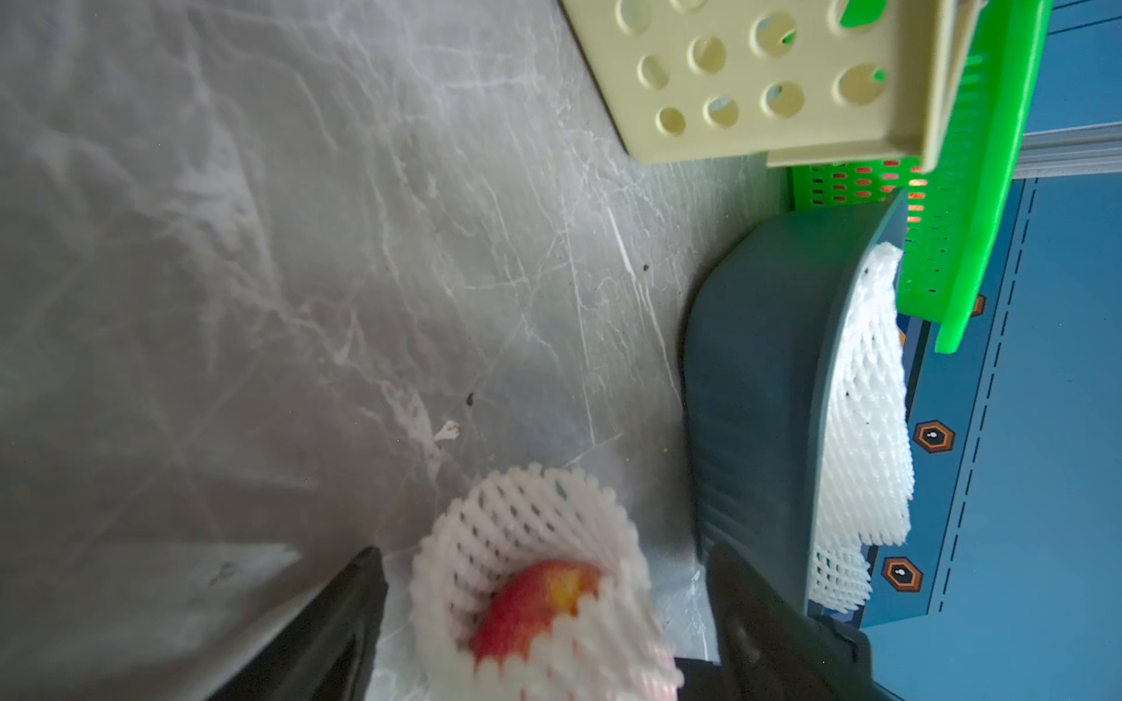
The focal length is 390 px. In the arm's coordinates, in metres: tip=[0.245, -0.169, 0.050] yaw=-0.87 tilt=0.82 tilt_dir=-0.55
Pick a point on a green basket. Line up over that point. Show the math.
Green basket: pixel (956, 198)
Going straight down, the gripper lands at: (500, 528)
Error right in the image ≈ 0.230 m
Error up in the image ≈ 0.090 m
Image right, in the arm's axes = (cos(yaw), sin(yaw)) = (cos(-0.87), sin(-0.87)) = (0.645, -0.764)
Image up, in the arm's axes = (-sin(yaw), cos(yaw)) = (0.764, 0.645)
Move = error right · image right + error up · image up = 0.230 · (0.645, -0.764) + 0.090 · (0.764, 0.645) = (0.217, -0.118) m
Goal = tip + move = (0.245, -0.169) + (0.217, -0.118) = (0.462, -0.287) m
Distance to move = √(0.217² + (-0.118)²) = 0.247 m
Lined up already (within 0.02 m)? 0.247 ≥ 0.02, so no
